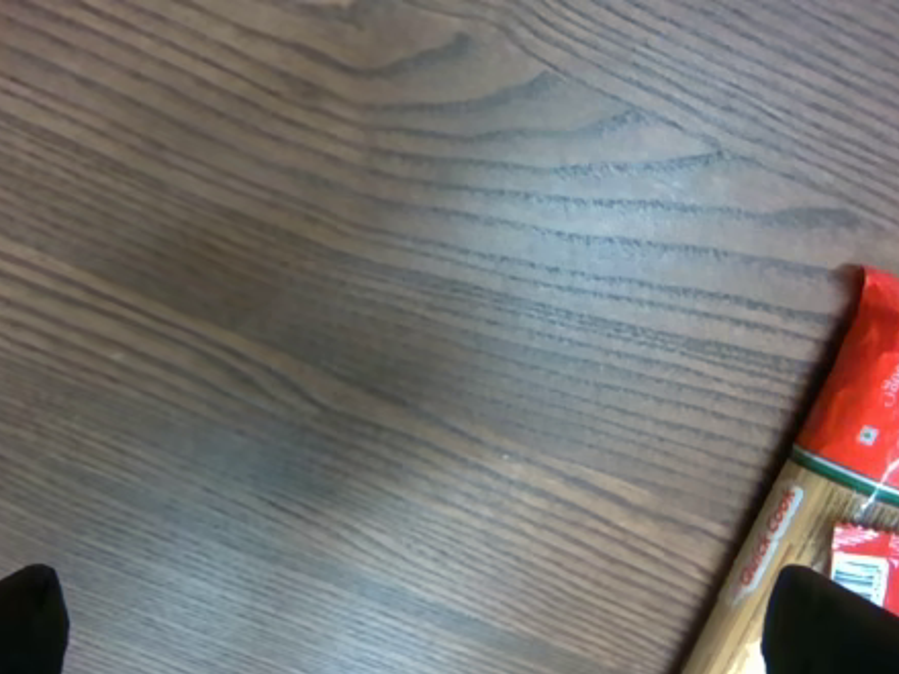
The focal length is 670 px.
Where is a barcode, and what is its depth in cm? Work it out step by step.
Pixel: (863, 572)
Opposite edges: (832, 574), (885, 582)
Apparent span = sqrt((885 - 832)^2 + (582 - 574)^2) = 54 px
True span ≈ 1.6 cm
Distance from the camera = focal length * true span / apparent span = 670 * 1.6 / 54 = 19.9 cm
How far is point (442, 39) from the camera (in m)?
0.215
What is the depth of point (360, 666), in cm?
26.6
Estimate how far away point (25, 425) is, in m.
0.244
